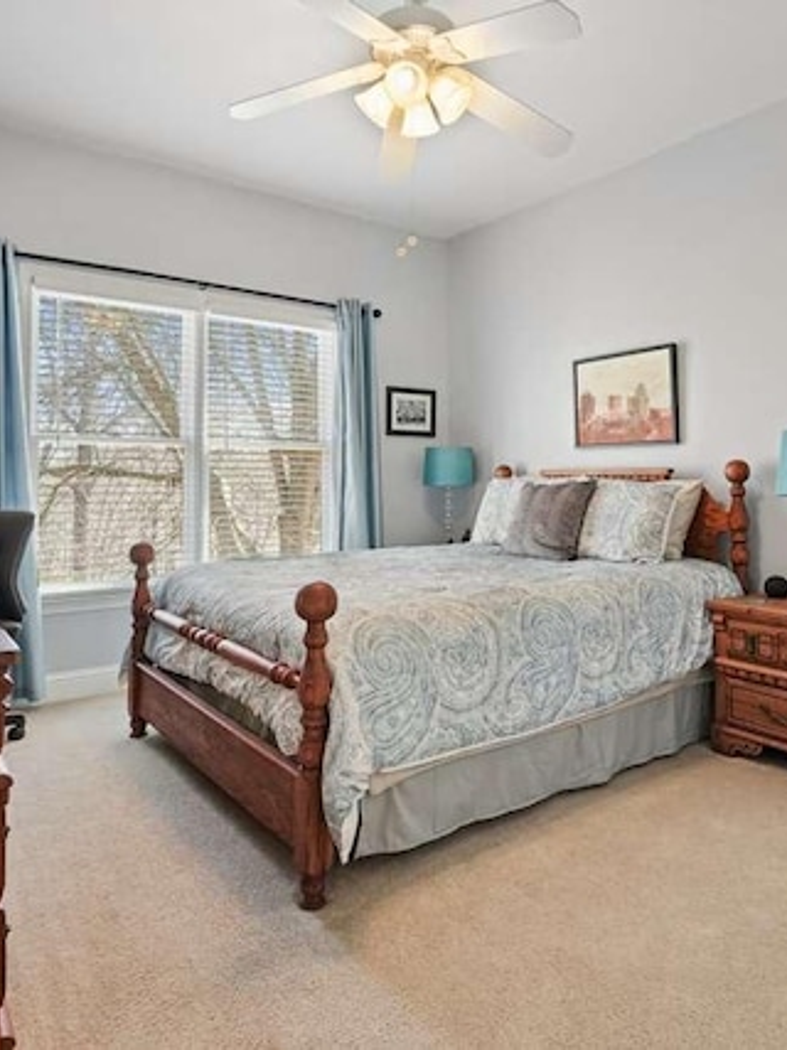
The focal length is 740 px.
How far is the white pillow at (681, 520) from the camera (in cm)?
360.0
